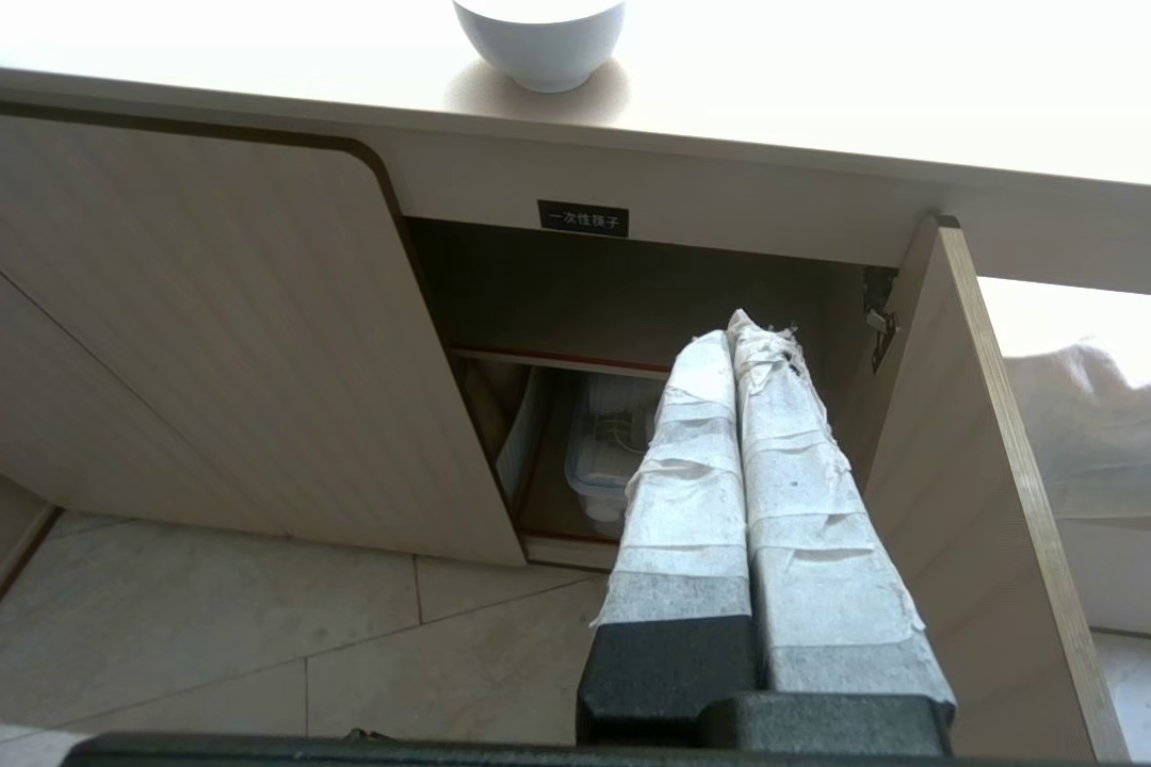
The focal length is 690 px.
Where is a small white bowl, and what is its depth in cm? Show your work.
Pixel: (540, 39)
Edges: (474, 46), (615, 46)
Size in pixels = 615 − 474 = 141 px
True size ≈ 8.4 cm
Depth = focal length × true size ÷ size in pixels = 690 × 8.4 ÷ 141 = 41.1 cm
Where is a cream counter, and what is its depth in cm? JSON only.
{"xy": [844, 117], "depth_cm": 44.3}
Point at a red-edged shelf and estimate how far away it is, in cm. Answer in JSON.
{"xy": [557, 362], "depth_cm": 86.6}
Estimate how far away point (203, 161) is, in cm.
47.9
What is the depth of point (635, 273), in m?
0.947
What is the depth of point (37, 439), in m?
0.955
